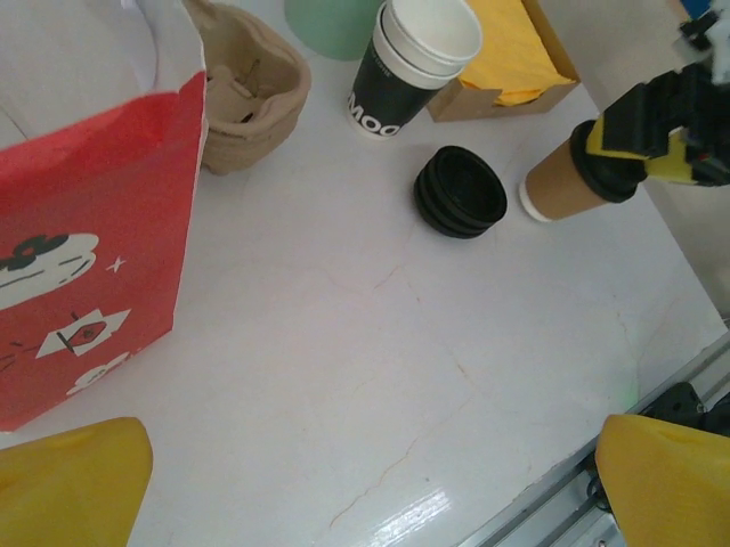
Q1. The spot at pixel (x=560, y=227) and the spot at pixel (x=74, y=500): which is further from the camera?
A1. the spot at pixel (x=560, y=227)

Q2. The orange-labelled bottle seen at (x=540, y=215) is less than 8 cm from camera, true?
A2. No orange-labelled bottle in view, so I can't say.

Q3. is the spot at pixel (x=99, y=24) nearer to camera compared to the spot at pixel (x=413, y=174)
A3. yes

Q4. Does this frame include the bag?
A4. yes

